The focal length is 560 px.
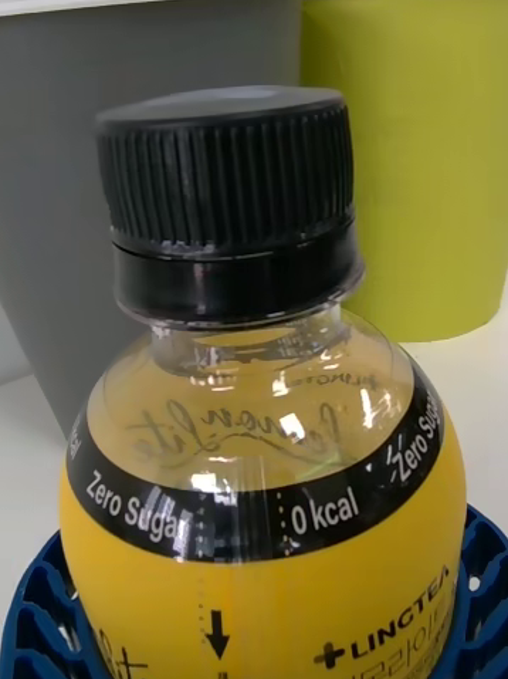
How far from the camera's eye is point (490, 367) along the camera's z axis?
36.0cm

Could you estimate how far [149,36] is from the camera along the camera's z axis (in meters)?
0.191

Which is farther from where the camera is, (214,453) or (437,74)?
(437,74)

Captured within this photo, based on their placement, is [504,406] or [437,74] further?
[504,406]

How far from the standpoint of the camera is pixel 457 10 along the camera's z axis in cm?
27.5

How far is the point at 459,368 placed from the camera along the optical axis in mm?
365

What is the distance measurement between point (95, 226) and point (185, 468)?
0.173m

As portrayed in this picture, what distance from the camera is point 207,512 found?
79 millimetres

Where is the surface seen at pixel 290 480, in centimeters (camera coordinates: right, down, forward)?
(0.5, 2.0, 7.9)

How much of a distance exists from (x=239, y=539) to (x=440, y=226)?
1.026 ft

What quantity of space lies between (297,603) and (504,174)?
1.088ft

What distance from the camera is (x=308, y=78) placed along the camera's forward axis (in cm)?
32.5

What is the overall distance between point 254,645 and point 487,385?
0.303 metres

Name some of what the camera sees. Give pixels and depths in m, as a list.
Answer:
- light green bin [440, 145]: 0.318 m
- yellow bottle [263, 536]: 0.077 m
- gray bin [46, 181]: 0.220 m

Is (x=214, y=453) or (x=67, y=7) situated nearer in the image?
(x=214, y=453)

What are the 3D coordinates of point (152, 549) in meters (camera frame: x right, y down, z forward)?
(-0.014, 0.029, 0.081)

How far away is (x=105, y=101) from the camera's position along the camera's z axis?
0.201 meters

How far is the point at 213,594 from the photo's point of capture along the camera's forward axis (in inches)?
3.09
